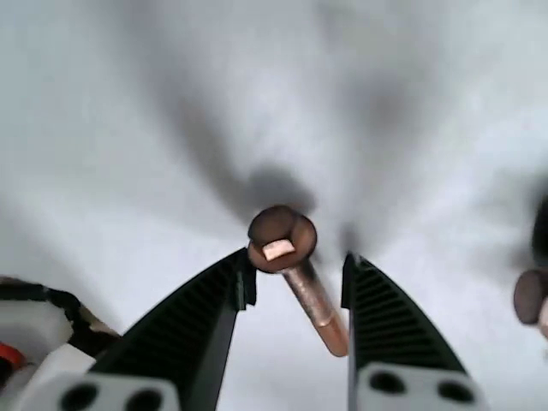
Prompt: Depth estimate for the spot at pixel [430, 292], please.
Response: around 13.9 cm

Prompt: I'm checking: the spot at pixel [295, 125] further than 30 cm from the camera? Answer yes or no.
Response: no

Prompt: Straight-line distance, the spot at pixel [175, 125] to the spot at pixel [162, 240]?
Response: around 6.0 cm

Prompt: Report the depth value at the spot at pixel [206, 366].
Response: around 9.0 cm

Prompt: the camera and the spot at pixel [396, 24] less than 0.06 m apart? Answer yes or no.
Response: no

